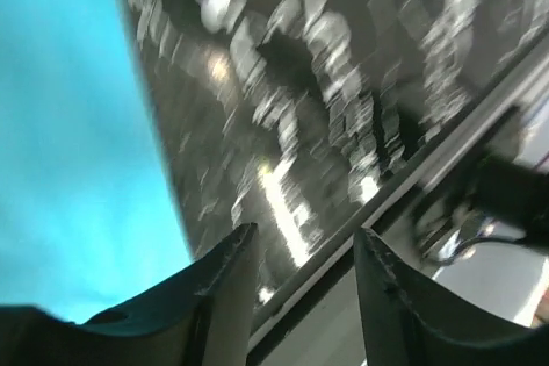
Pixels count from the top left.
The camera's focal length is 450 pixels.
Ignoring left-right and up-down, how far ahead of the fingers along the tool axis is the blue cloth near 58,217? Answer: 2.5 cm
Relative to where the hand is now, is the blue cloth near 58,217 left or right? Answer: left
